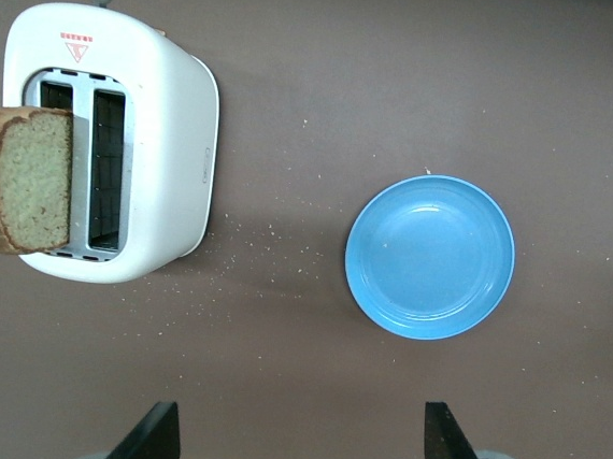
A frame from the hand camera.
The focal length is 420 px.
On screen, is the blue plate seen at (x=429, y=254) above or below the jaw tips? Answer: The blue plate seen at (x=429, y=254) appears above the jaw tips in the shot.
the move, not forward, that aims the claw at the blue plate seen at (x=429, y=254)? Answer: I'd say 5.2 in to the right and 1.2 in up.
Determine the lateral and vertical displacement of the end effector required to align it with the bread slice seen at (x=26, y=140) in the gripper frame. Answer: Aligning the claw with the bread slice seen at (x=26, y=140) in the end effector's frame takes 7.9 in to the left and 5.1 in up.
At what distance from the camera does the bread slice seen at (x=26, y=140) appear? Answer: Approximately 11.3 in.
